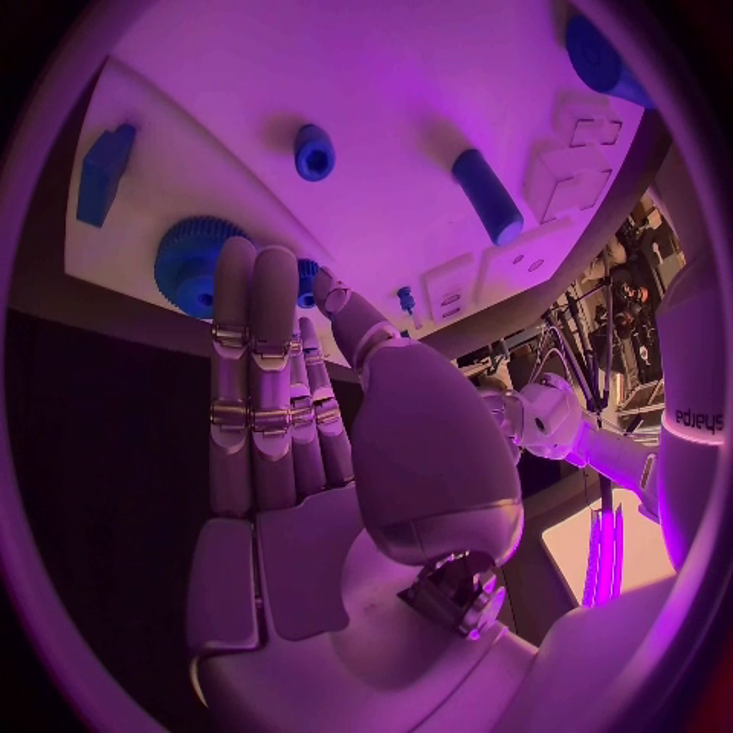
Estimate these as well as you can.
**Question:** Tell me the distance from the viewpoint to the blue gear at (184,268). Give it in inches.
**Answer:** Close to 2.9 in.

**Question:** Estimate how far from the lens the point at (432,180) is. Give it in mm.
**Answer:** I'd say 80 mm.

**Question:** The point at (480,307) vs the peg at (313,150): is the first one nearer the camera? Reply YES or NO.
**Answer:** NO.

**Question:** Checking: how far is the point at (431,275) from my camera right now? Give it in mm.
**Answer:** 171 mm or so.

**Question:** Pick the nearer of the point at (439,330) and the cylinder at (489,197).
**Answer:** the cylinder at (489,197)

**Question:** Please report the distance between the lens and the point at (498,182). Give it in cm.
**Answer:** Roughly 6.2 cm.

